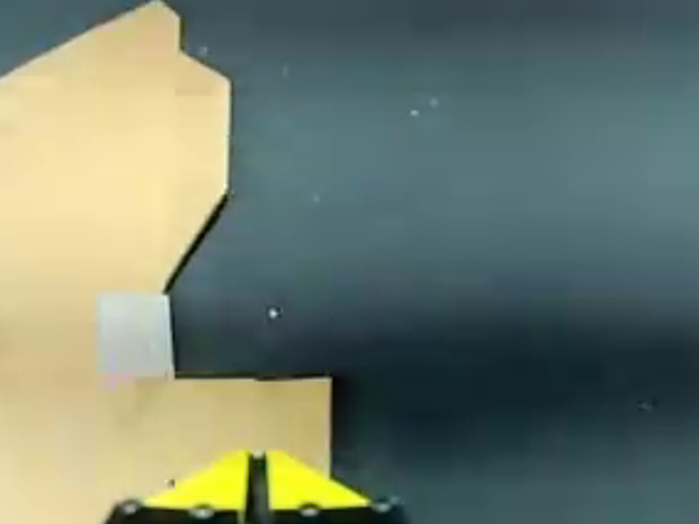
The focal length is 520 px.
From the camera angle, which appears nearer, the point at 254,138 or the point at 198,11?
the point at 254,138

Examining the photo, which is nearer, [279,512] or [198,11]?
[279,512]

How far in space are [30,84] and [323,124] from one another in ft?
0.754

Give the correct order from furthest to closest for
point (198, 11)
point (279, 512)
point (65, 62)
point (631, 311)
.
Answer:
point (65, 62), point (198, 11), point (631, 311), point (279, 512)

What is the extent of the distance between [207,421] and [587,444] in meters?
0.151

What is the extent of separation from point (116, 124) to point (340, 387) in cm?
18.6

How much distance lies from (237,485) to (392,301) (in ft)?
0.385

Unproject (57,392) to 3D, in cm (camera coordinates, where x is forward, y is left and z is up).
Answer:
(23.3, 15.0, -7.0)

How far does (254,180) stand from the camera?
0.223m

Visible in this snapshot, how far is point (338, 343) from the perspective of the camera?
198 mm

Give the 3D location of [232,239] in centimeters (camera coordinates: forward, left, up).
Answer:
(22.1, 5.1, 1.0)

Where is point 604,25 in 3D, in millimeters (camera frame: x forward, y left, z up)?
(189, -116, 100)

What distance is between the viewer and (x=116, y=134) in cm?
25.4

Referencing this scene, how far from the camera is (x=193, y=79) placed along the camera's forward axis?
24.5 centimetres

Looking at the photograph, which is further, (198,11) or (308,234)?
(198,11)

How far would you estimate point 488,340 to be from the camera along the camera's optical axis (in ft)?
0.594

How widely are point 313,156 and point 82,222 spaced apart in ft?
0.438

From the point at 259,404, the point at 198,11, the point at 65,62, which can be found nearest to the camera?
the point at 259,404

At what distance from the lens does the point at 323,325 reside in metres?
0.201

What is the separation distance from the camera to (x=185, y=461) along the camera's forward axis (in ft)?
0.668

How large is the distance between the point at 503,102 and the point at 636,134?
0.187ft

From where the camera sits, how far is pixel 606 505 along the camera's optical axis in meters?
0.155

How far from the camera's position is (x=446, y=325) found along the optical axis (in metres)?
0.187
